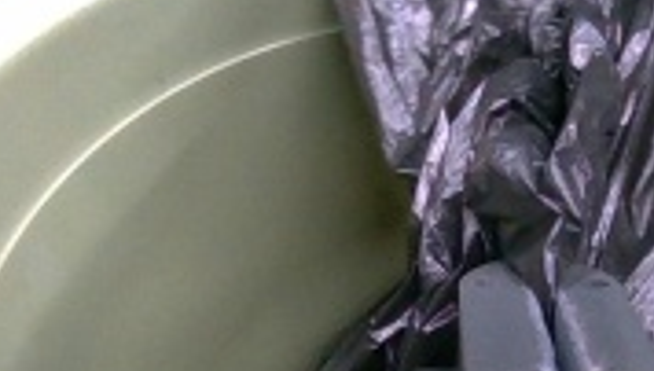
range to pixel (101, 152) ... 20 centimetres
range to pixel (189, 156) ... 22 centimetres
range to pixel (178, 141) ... 21 centimetres
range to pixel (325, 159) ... 24 centimetres
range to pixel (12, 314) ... 18 centimetres
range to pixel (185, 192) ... 22 centimetres
